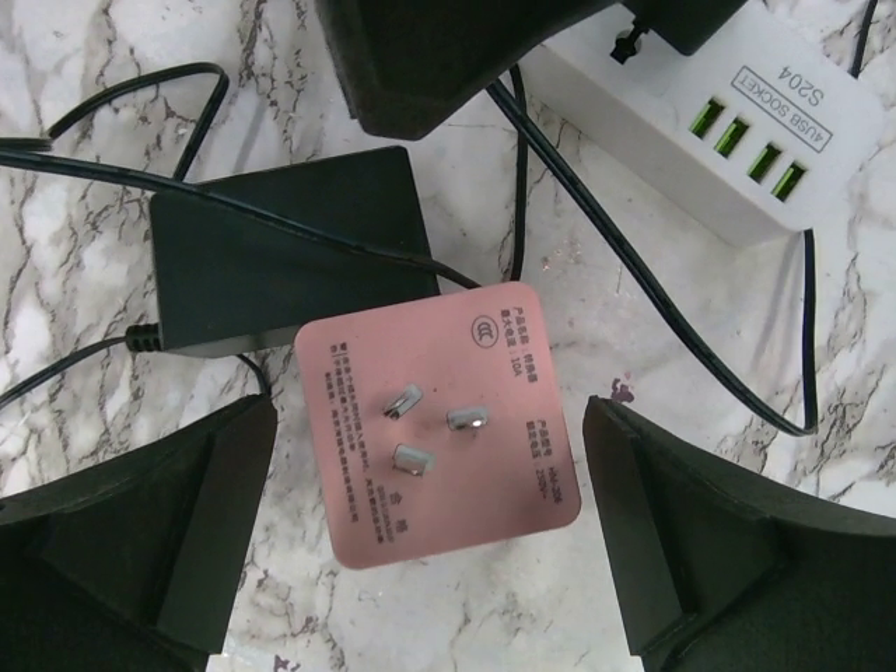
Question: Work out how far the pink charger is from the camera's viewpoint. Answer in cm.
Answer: ~12.9cm

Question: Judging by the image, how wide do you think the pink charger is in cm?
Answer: ~5.9cm

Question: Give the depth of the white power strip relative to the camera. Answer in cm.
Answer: ~16.2cm

